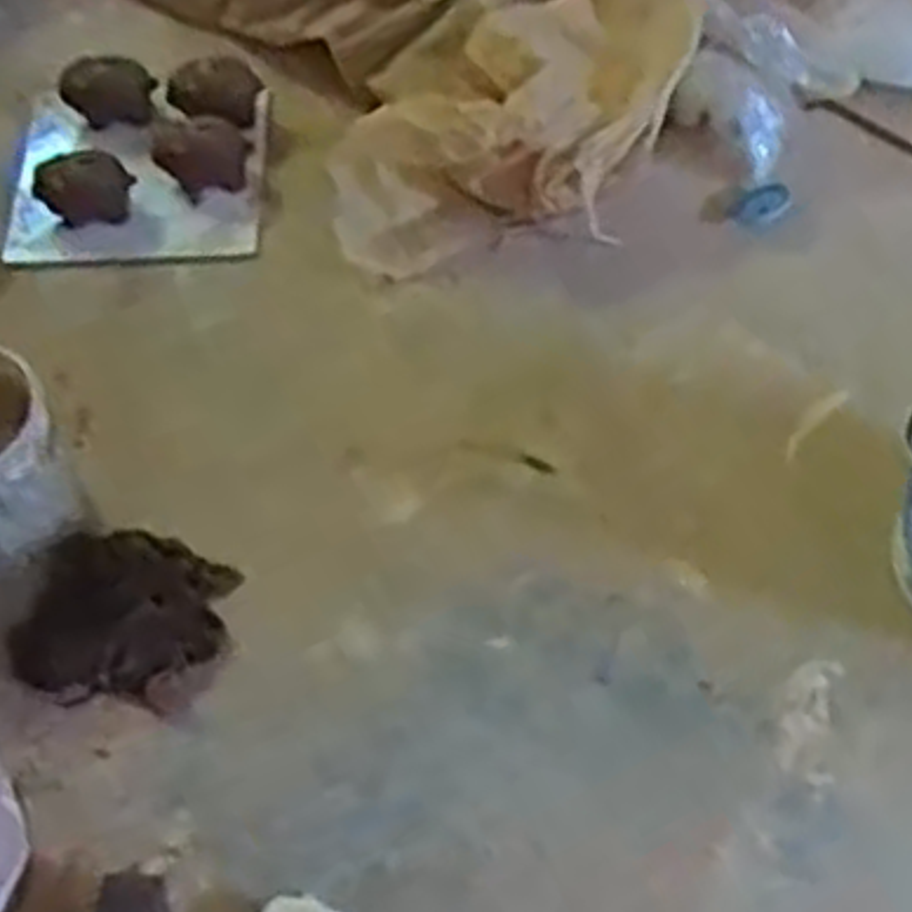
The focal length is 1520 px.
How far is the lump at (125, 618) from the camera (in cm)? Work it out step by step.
Endpoints: (9, 632), (228, 632)
True size: about 22.1 cm
Apparent size = 228 - 9 = 219 px
Distance = focal length * true size / apparent size = 1520 * 22.1 / 219 = 153.4 cm
